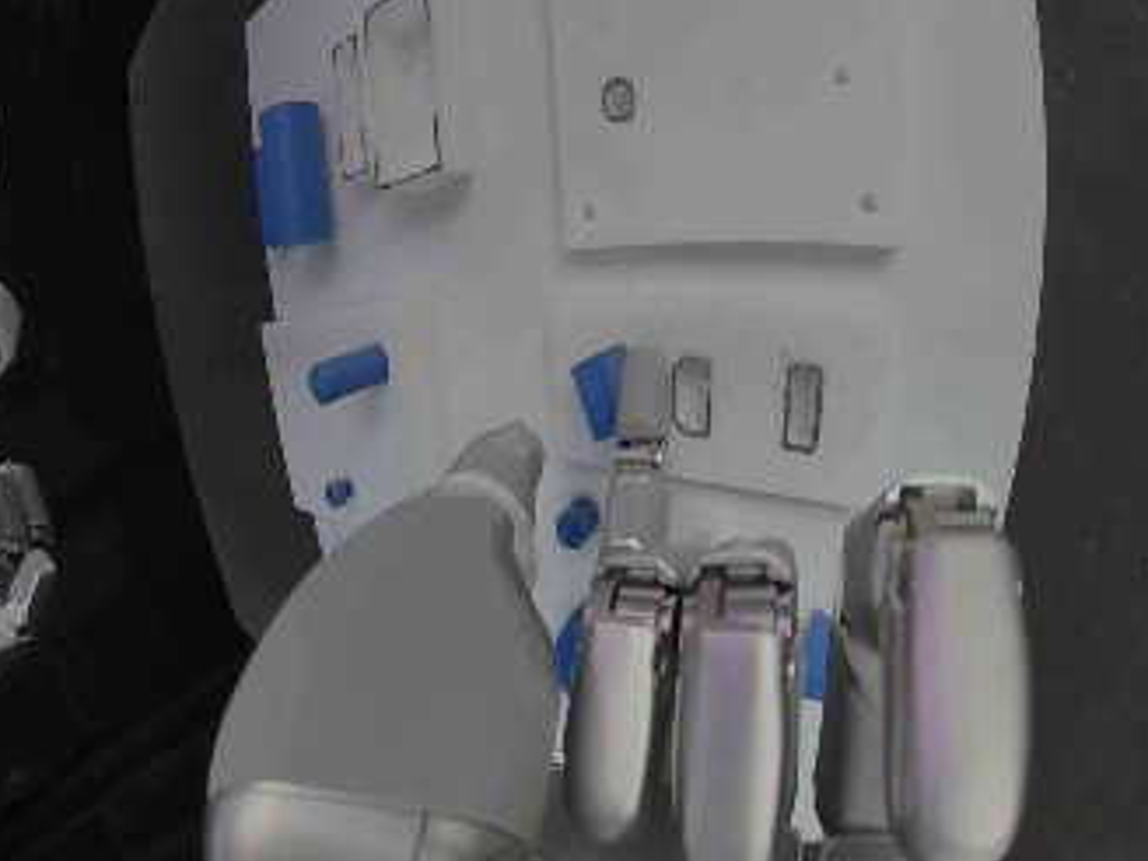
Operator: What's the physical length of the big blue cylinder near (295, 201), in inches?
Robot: 2.3 in
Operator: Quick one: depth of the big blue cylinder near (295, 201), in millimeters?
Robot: 200 mm
